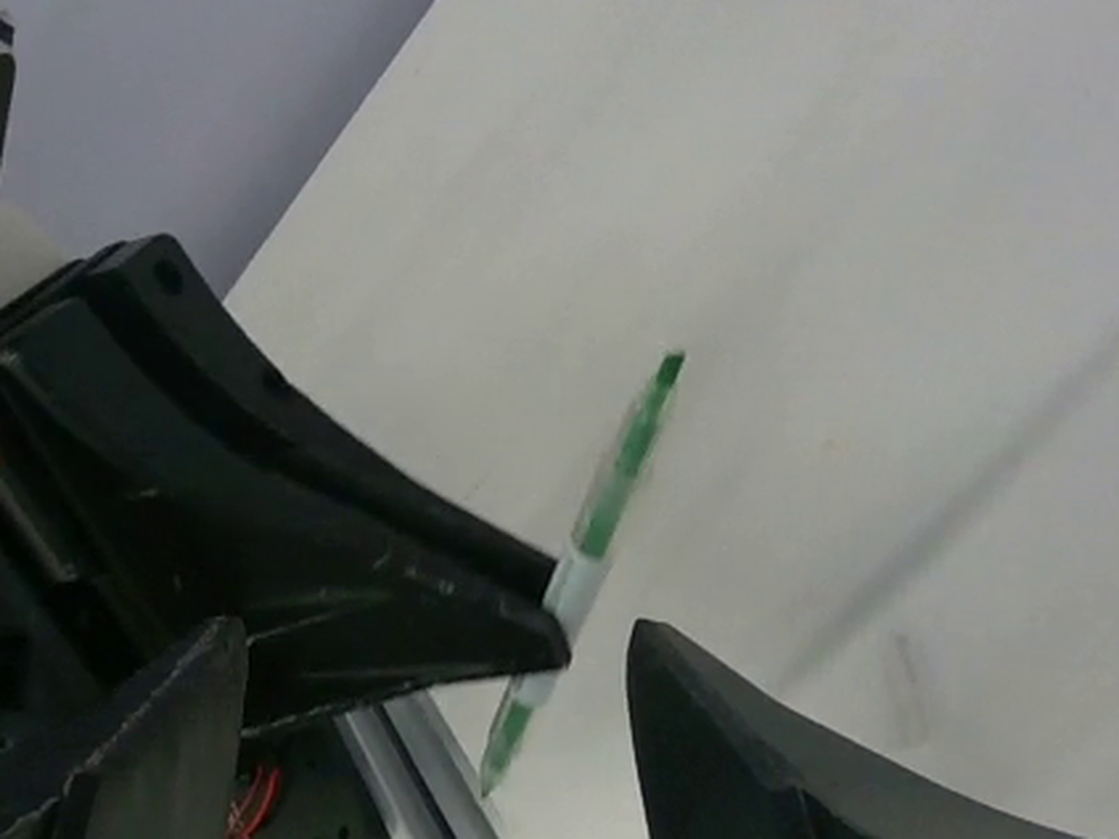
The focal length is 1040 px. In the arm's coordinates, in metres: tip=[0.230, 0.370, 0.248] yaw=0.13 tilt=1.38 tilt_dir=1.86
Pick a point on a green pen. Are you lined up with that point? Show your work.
Green pen: pixel (580, 573)
Going straight down, the gripper lands at: (955, 832)
Error right in the picture: about -0.008 m
Error up in the picture: about 0.029 m
Picture right, in the arm's axes = (cos(yaw), sin(yaw)) = (cos(0.13), sin(0.13)) = (0.992, 0.130)
Picture up, in the arm's axes = (-sin(yaw), cos(yaw)) = (-0.130, 0.992)
Move = error right * picture right + error up * picture up = -0.008 * (0.992, 0.130) + 0.029 * (-0.130, 0.992) = (-0.012, 0.028) m
Target = tip + move = (0.230, 0.370) + (-0.012, 0.028) = (0.218, 0.398) m
Distance to move = sqrt((-0.012)^2 + 0.028^2) = 0.030 m
Lined up (within 0.02 m)? 0.030 >= 0.02, so no
